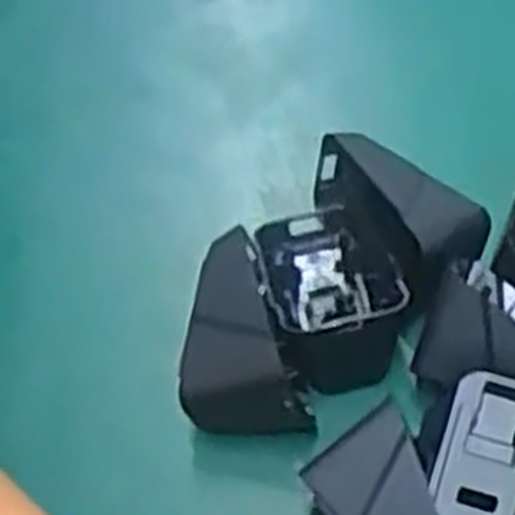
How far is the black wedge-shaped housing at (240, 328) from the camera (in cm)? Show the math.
Opposite edges: (231, 229), (302, 433)
Real size ≈ 7.7 cm
Apparent size = √((302 - 231)² + (433 - 229)²) = 216 px
Focal length ≈ 1090 px
Distance from the camera = focal length · real size / apparent size = 1090 · 7.7 / 216 = 38.9 cm
